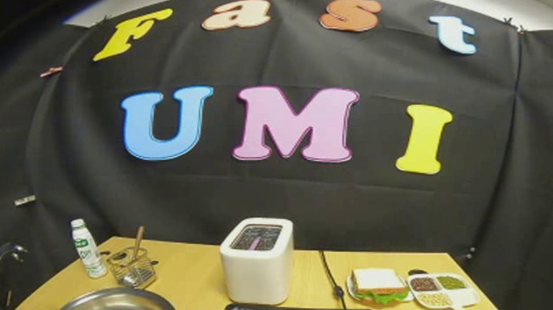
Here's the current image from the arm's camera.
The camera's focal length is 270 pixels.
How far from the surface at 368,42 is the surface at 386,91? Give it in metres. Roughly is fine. The distance is about 0.24m.
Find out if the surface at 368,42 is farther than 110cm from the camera no
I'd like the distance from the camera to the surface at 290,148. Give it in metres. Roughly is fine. 0.89m from the camera.
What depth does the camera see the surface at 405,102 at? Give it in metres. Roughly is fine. 0.82m or so.
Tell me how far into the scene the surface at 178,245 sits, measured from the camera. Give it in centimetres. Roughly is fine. That's 85cm.
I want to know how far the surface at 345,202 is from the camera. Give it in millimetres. 869mm from the camera.
